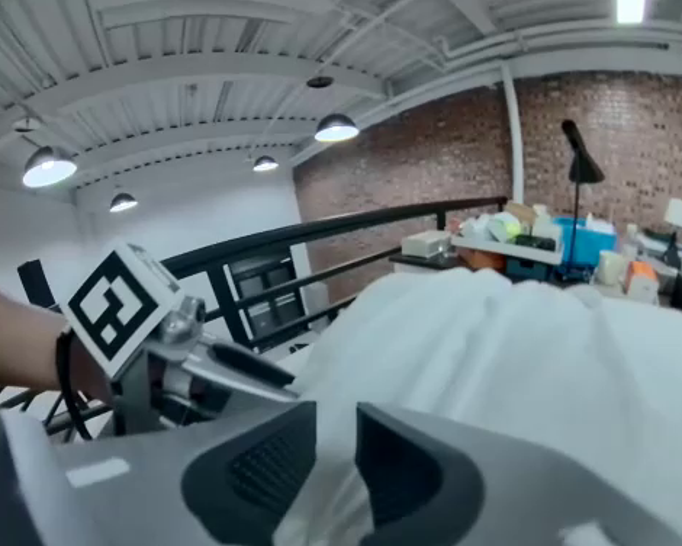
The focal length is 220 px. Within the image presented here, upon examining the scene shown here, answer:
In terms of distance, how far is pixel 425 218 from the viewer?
326.1cm

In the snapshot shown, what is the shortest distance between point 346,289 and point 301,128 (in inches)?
153.30

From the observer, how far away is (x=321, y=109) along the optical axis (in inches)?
151.25

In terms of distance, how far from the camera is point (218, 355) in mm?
181

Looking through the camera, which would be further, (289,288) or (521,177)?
(521,177)

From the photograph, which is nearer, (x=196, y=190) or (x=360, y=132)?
(x=360, y=132)

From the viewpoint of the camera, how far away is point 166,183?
4166mm

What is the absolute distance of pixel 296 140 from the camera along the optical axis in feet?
18.145

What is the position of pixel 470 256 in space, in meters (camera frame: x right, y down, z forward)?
(0.495, -0.072, 0.774)

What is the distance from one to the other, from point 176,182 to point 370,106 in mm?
4516

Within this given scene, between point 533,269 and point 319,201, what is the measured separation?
544.6 centimetres

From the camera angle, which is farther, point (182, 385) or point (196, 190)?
point (196, 190)

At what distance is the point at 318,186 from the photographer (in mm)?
5448

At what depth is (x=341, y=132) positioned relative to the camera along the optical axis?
2.460 metres

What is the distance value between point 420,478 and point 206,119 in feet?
15.600

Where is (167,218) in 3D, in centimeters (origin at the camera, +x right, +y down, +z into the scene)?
(-405.9, -138.2, 432.8)

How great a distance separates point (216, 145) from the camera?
14.478 feet

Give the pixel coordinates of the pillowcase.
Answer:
[324, 510]
